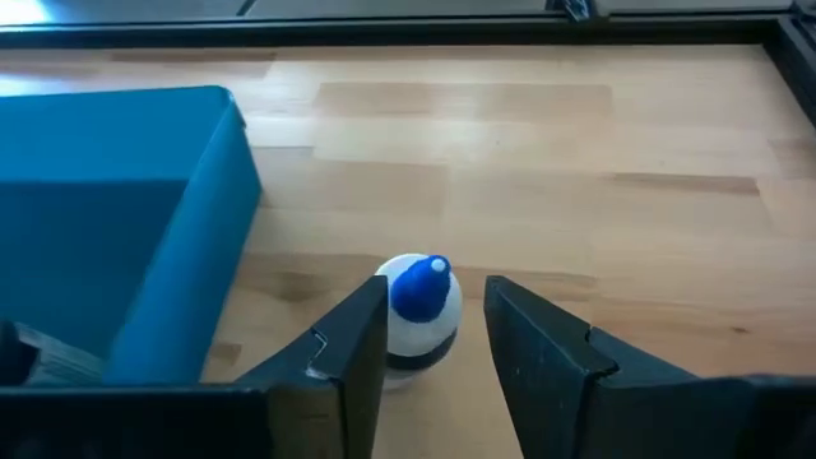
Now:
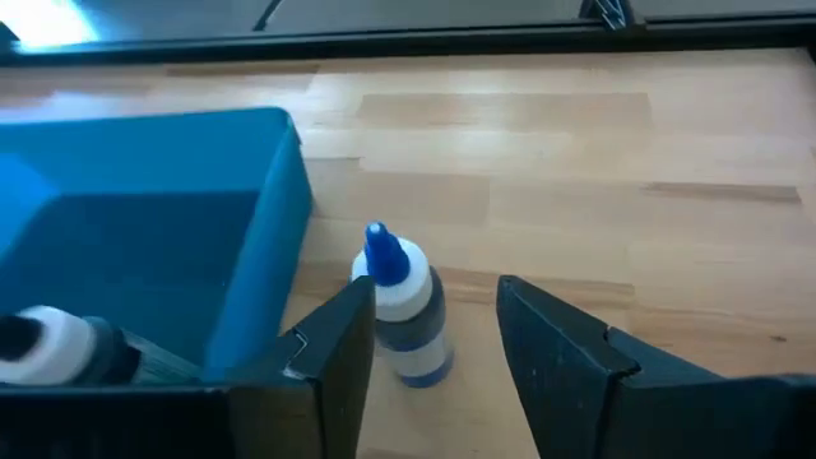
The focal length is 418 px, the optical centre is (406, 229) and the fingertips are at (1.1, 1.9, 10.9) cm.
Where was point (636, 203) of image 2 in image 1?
[599, 194]
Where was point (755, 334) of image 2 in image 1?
[717, 326]
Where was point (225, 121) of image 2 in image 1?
[160, 100]
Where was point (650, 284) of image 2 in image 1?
[612, 276]
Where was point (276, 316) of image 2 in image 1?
[212, 311]
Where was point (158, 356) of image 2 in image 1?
[62, 354]
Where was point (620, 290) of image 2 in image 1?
[581, 281]
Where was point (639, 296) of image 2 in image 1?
[601, 288]
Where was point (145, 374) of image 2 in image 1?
[43, 374]
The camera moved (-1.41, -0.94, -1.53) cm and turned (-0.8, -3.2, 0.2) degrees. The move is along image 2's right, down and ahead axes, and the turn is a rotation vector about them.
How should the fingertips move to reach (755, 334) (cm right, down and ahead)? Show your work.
Same point in image 1: (717, 326)
Lens distortion: small, but the point shifts too little to triangulate reliably
Depth by eye ≈ 20.4 cm
Right of the camera ≈ 17.3 cm
Down from the camera ≈ 5.2 cm
Offset = (right, down, depth) − fingertips = (17.3, 5.2, 20.4) − (1.1, 1.9, 10.9) = (16.2, 3.3, 9.5) cm
Between the fingers? no
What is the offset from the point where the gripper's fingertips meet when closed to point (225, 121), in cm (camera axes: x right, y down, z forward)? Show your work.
Same point in image 1: (160, 100)
Lens distortion: small
Without the rotation = (160, 100) rotated by (0.8, 3.2, -0.2) degrees = (189, 98)
Shift in x = 189 − 225 = -36 px
Pixels from centre = 189 − 406 = -217 px
Depth = (focal length × move right − pixels from centre × move ahead) ÷ shift = (418 × (-1.41) − (-217) × (-1.53)) ÷ (-36) = (-589.38 − 332.01) ÷ (-36) = -921.39 ÷ (-36) = 25.6 cm
Right of the camera = (x − centre x) × depth ÷ focal length = (225 − 406) × 25.6 ÷ 418 = -11.1 cm
Down from the camera = (y − centre y) × depth ÷ focal length = (121 − 229) × 25.6 ÷ 418 = -6.6 cm
Offset = (right, down, depth) − fingertips = (-11.1, -6.6, 25.6) − (1.1, 1.9, 10.9) = (-12.2, -8.5, 14.7) cm
Between the fingers? no
